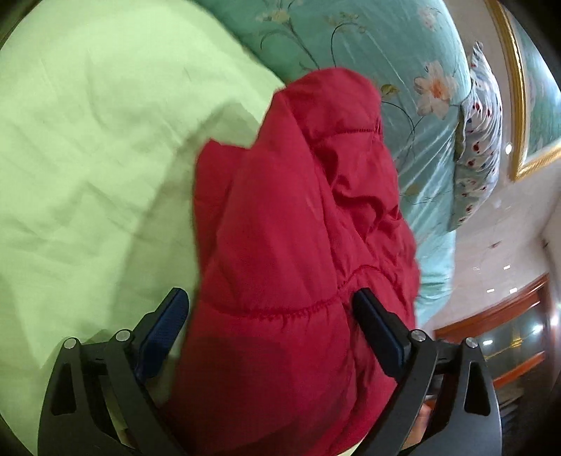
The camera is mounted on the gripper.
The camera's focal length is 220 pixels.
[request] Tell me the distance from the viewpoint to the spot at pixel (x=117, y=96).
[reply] 87 millimeters, roughly.
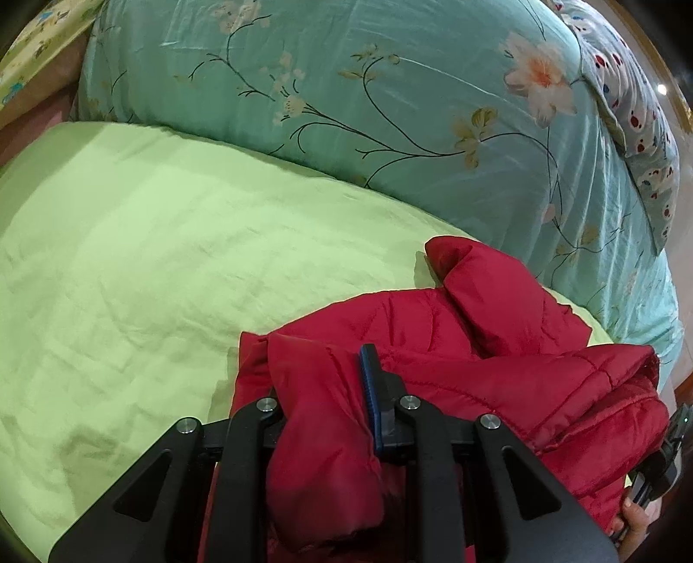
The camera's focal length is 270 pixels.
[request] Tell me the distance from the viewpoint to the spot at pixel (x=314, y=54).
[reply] 171 millimeters, roughly.
